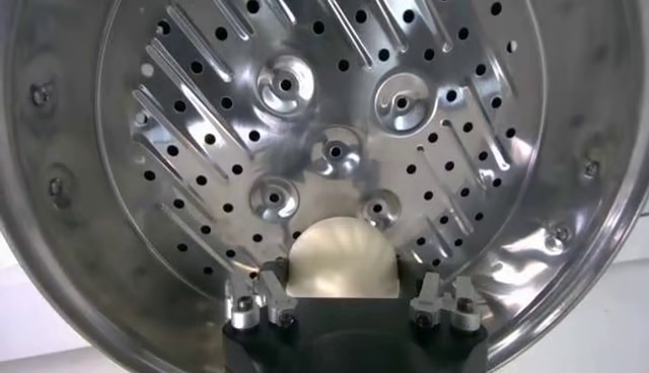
[request] Depth order question: does the surface at [237, 351] come after the surface at [195, 296] going away from the camera? Answer yes or no.
[reply] No.
[request] I want to know how far the surface at [109, 78] is from the camera.
[reply] 0.183 meters.
[request] Report the depth value at the surface at [508, 290].
[reply] 0.219 meters.
[request] how far between the surface at [109, 78] and the surface at [234, 213]
[reply] 0.105 meters.
